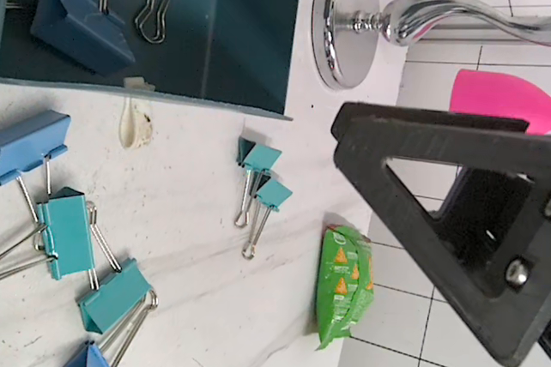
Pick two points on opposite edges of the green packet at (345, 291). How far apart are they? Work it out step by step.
True span ~ 13.7 cm
Edges: (345, 226), (345, 336)
Span in the image = 336 - 226 = 110 px
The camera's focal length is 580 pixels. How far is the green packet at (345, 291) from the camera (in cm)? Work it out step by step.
Depth = focal length * true span / span in the image = 580 * 13.7 / 110 = 72.2 cm
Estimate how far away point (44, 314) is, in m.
0.377
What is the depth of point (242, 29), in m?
0.342
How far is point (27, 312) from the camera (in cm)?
36.7
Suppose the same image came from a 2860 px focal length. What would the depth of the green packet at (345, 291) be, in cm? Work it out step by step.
Depth = focal length * true span / span in the image = 2860 * 13.7 / 110 = 356.2 cm
